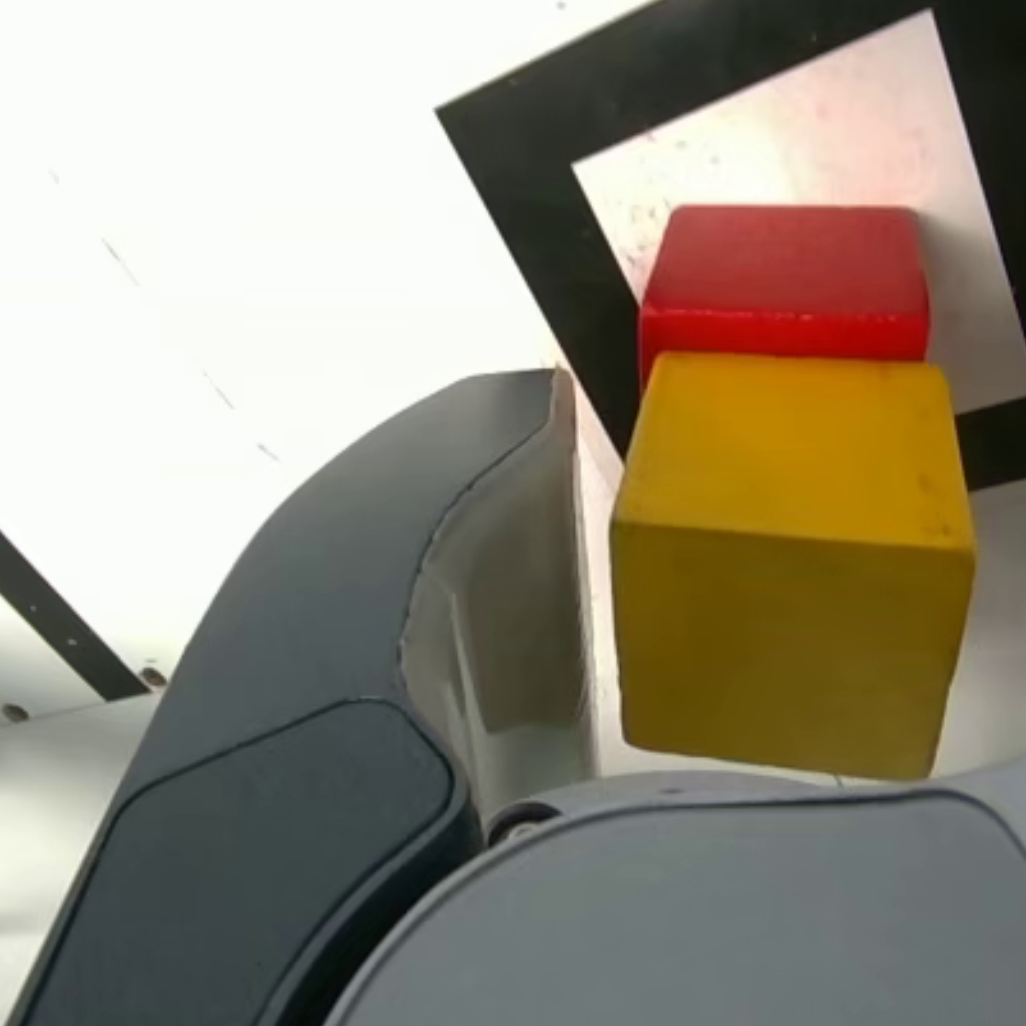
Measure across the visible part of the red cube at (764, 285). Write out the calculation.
Real span ≈ 4.1 cm
Endpoints: (644, 295), (924, 273)
Span in pixels = sqrt((924 - 644)^2 + (295 - 273)^2) = 281 px
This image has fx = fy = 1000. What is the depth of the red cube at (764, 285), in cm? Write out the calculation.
Depth = focal length * real span / span in pixels = 1000 * 4.1 / 281 = 14.6 cm
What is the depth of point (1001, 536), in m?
0.199
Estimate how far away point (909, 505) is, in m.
0.110
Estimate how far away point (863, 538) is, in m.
0.106
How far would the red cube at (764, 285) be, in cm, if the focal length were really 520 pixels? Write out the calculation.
Depth = focal length * real span / span in pixels = 520 * 4.1 / 281 = 7.6 cm
